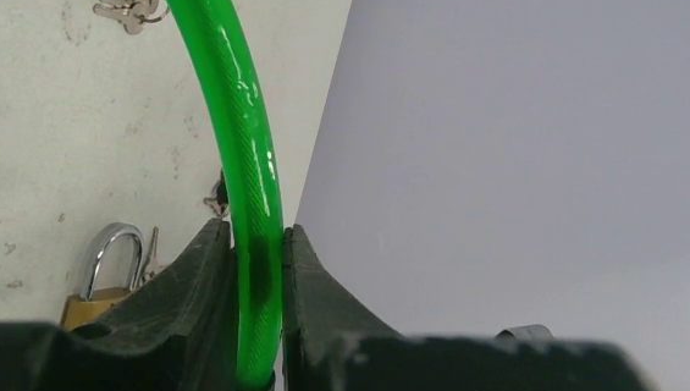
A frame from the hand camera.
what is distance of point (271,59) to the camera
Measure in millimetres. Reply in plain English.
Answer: Looking through the camera, point (271,59) is about 531 millimetres away.
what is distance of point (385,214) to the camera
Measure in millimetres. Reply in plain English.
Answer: Looking through the camera, point (385,214) is about 795 millimetres away.
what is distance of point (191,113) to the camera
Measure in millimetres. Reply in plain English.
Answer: Looking through the camera, point (191,113) is about 406 millimetres away.
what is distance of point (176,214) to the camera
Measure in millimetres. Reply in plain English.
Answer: Looking through the camera, point (176,214) is about 428 millimetres away.
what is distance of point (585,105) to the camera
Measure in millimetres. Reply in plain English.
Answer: Looking through the camera, point (585,105) is about 744 millimetres away.
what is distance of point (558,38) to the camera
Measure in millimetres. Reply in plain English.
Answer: Looking through the camera, point (558,38) is about 750 millimetres away.
